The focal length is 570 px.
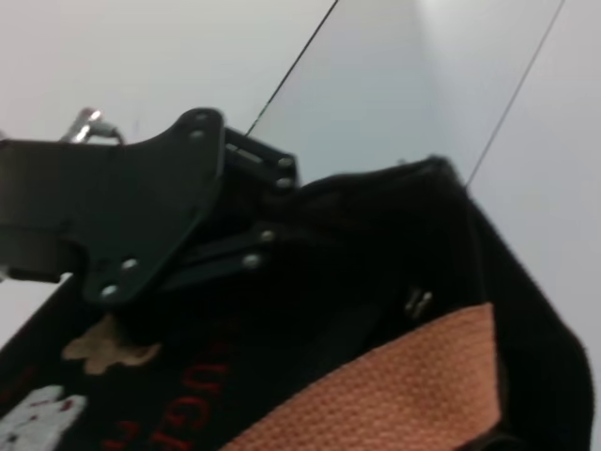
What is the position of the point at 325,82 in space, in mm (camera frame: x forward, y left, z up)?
(806, -26, 204)

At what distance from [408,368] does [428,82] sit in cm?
65.3

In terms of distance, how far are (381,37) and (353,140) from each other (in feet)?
0.595

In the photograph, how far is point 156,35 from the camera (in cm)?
73.0

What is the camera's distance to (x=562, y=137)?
61.6cm

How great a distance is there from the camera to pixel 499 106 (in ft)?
2.192

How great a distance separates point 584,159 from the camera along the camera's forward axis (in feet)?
1.952

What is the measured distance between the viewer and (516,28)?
0.718 meters

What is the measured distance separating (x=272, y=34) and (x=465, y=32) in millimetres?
269

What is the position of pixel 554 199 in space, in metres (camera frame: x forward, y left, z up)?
(0.585, -0.253, 0.028)

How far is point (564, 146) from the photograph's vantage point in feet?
2.004

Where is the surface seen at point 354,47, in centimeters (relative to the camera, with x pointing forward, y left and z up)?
(82.0, -6.8, 25.7)

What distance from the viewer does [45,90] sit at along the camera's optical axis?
669 millimetres

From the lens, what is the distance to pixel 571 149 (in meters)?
0.606

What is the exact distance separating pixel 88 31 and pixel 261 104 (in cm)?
25.9

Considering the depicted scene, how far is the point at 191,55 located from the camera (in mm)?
764

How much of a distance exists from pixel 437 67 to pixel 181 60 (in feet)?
1.098

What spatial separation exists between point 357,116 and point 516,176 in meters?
0.226
